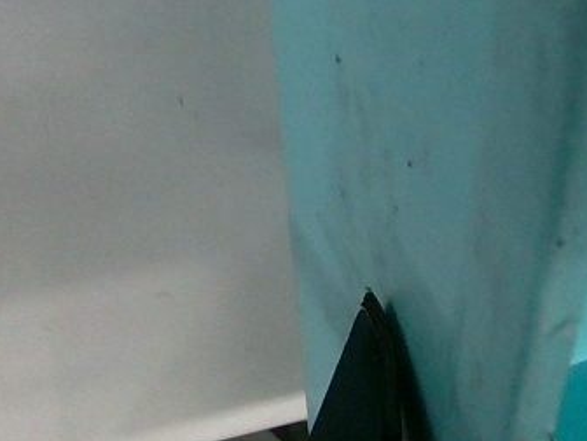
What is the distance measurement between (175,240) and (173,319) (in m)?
0.030

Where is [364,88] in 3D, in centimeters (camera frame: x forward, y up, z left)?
(8.2, 1.6, -0.8)

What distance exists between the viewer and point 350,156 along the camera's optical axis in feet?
0.310

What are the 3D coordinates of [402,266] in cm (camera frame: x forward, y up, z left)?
(8.1, -0.5, -1.3)

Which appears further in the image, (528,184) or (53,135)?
(53,135)

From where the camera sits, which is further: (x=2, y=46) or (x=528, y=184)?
(x=2, y=46)

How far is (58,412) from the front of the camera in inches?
9.59

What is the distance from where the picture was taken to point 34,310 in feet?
0.723

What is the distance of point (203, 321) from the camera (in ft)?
0.768

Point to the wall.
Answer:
[469,132]

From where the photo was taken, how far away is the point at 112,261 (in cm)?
21.6

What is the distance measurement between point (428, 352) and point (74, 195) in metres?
0.150

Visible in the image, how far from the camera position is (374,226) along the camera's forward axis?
9.0 centimetres

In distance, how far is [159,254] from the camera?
21.8 centimetres

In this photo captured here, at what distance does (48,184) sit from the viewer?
19.9cm

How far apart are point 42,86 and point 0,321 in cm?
7.7

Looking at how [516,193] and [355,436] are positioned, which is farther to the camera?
[355,436]

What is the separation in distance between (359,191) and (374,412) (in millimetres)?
30
